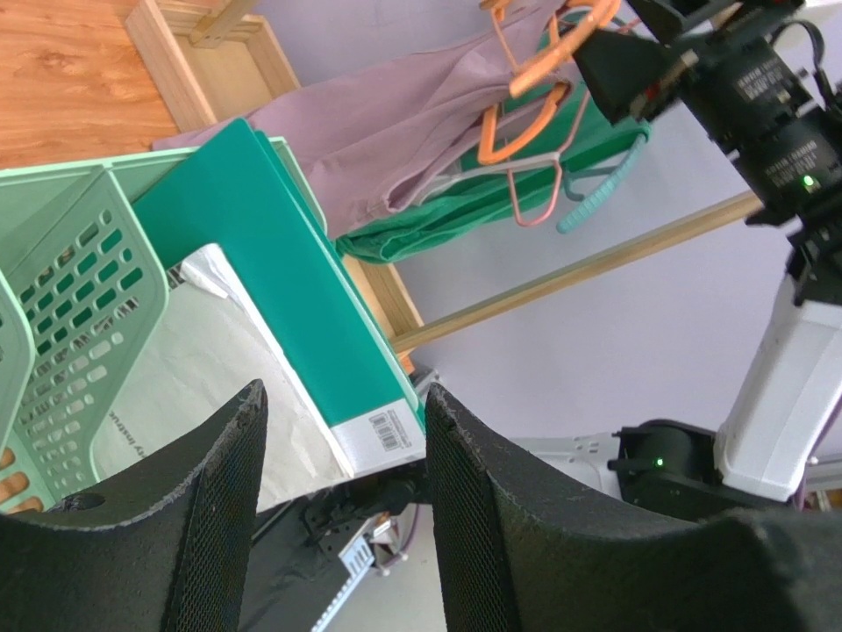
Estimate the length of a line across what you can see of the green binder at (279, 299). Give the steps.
True span ≈ 23.9 cm
Edges: (189, 158), (386, 468)
Apparent span = √((386 − 189)² + (468 − 158)²) = 367 px
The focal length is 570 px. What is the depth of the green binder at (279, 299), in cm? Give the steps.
Distance = focal length × true span / apparent span = 570 × 23.9 / 367 = 37.1 cm
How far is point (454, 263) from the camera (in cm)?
90.3
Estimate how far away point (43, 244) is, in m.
0.36
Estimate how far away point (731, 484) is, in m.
0.46
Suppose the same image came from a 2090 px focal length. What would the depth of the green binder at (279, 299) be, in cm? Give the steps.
Distance = focal length × true span / apparent span = 2090 × 23.9 / 367 = 136.1 cm
